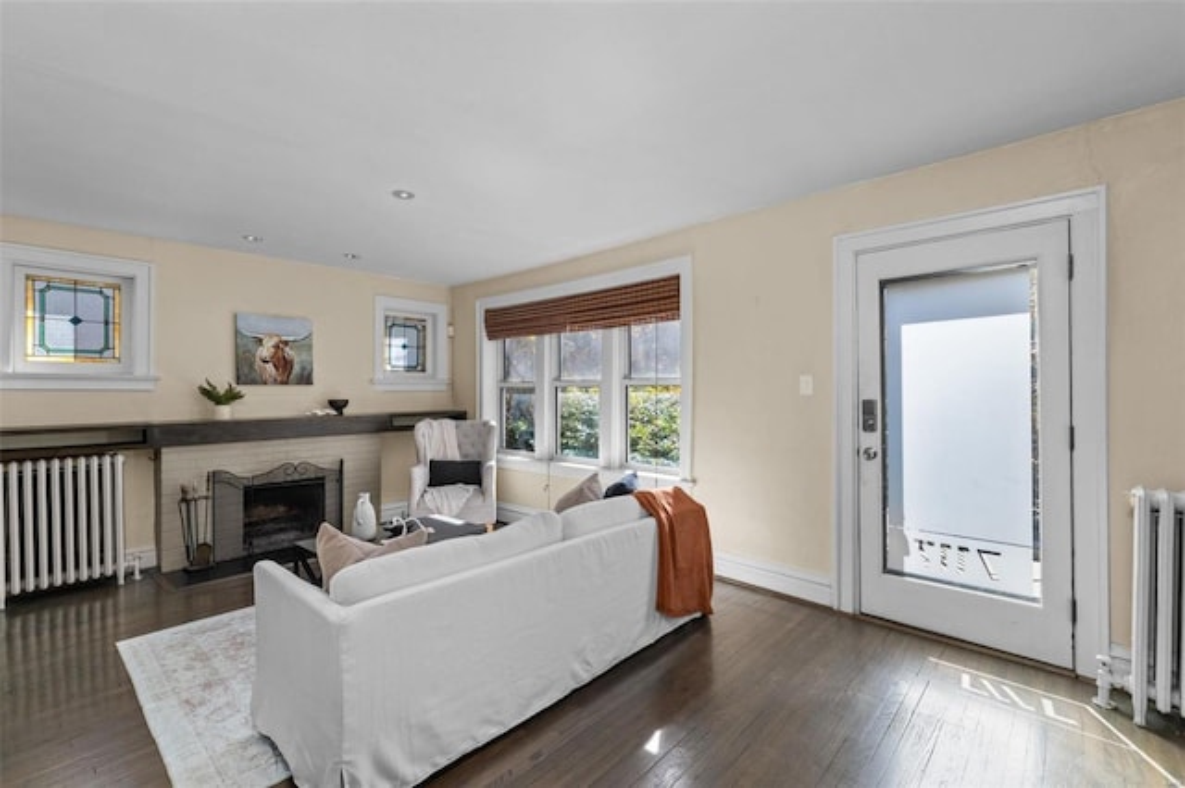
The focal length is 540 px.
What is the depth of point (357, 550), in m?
1.929
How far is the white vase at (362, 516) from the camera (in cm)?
331.7
